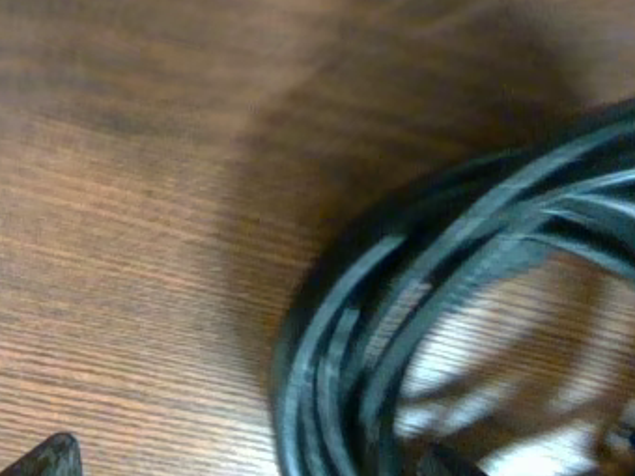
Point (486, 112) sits 155 millimetres from the camera.
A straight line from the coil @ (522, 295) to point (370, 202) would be 52 millimetres long.
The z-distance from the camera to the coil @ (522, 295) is 170 millimetres.
